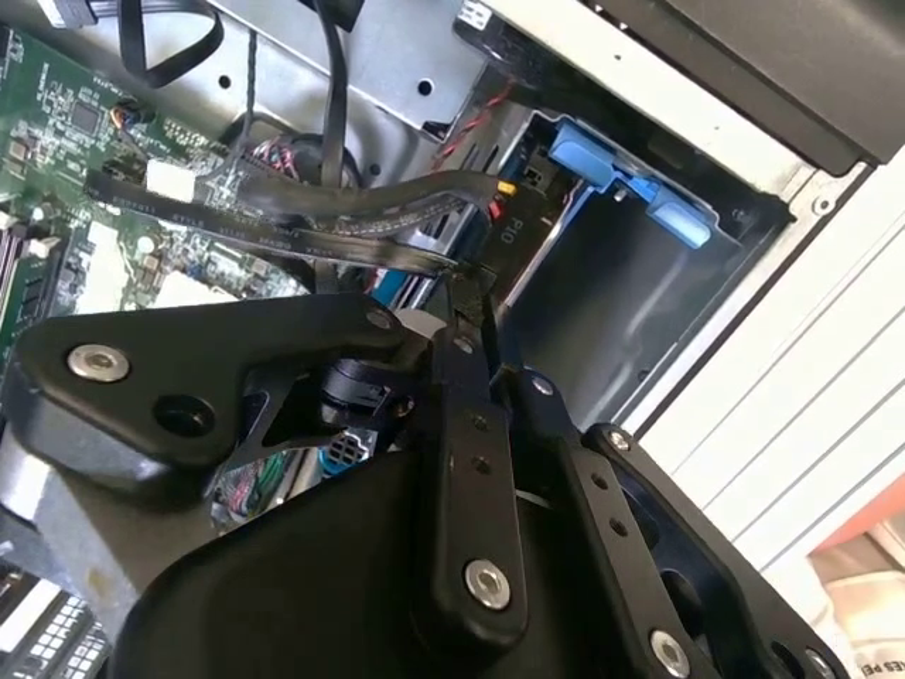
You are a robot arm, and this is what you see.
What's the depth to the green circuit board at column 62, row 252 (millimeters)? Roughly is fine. 290 millimetres
